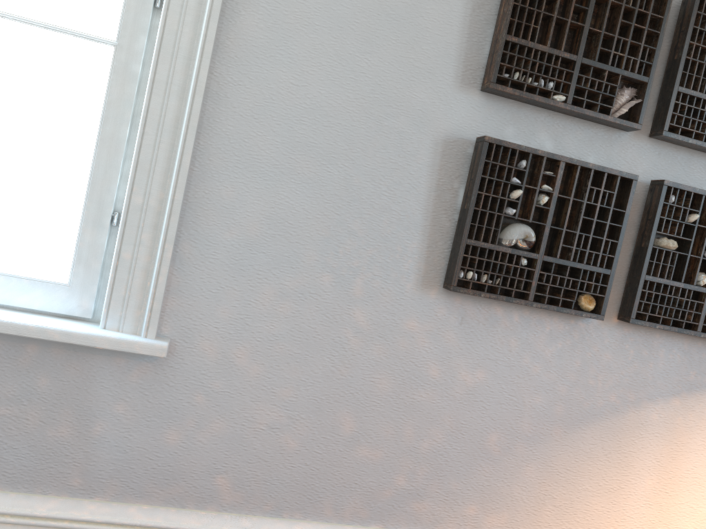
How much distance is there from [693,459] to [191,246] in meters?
1.62

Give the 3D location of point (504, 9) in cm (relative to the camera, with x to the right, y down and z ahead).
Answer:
(40, -66, 160)

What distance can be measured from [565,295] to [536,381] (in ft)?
0.85

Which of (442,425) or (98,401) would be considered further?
(442,425)

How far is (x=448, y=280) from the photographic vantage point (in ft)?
5.34

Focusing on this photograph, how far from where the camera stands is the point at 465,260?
1620 mm

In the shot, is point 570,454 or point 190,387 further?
point 570,454

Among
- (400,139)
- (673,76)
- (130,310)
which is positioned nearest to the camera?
(130,310)

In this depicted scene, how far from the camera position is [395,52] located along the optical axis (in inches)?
62.8

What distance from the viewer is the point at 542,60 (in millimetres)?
1633

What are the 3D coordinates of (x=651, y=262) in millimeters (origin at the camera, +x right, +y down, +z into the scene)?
(846, 4, 1735)

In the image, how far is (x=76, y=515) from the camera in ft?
4.81

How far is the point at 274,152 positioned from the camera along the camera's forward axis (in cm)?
154

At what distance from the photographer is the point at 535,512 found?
1762mm

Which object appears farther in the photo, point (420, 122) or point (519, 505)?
point (519, 505)

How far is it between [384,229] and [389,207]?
6 cm

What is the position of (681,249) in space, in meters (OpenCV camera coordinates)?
(0.95, -0.03, 1.77)

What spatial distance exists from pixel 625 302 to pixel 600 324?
0.09 meters

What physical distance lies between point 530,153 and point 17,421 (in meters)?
1.43

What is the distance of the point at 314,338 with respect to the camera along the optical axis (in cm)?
159

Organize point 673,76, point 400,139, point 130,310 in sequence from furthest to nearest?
point 673,76, point 400,139, point 130,310

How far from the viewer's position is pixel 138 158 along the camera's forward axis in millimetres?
1463

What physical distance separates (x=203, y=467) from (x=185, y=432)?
0.10 m
